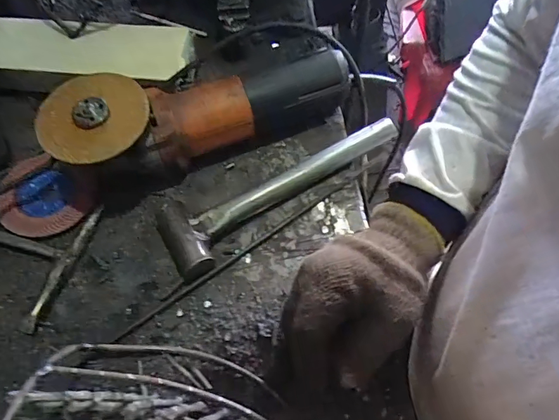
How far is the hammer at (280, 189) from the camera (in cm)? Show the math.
Edges: (169, 253), (387, 117)
Actual size across the line of sight ≈ 25.1 cm
Apparent size = √((387 - 169)² + (253 - 117)²) = 257 px
Focal length ≈ 420 px
Depth = focal length · actual size / apparent size = 420 · 25.1 / 257 = 41.0 cm
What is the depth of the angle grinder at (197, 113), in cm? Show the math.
Edges: (35, 129), (342, 97)
Actual size across the line of sight ≈ 30.1 cm
Apparent size = √((342 - 35)² + (129 - 97)²) = 309 px
Depth = focal length · actual size / apparent size = 420 · 30.1 / 309 = 40.9 cm
